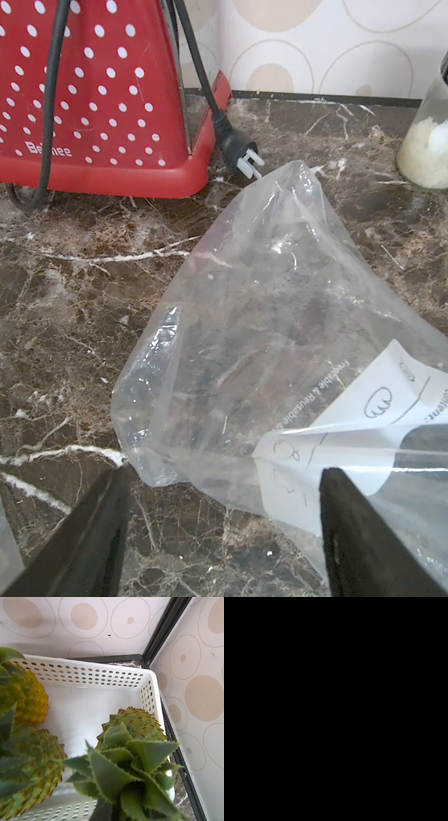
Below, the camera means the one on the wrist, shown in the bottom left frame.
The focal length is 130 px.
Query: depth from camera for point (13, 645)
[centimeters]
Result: About 32.4 cm
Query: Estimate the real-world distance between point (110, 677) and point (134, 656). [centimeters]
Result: About 16.9 cm
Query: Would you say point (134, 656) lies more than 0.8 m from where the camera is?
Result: No
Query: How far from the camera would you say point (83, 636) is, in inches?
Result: About 13.1 in
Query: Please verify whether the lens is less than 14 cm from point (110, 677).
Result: No
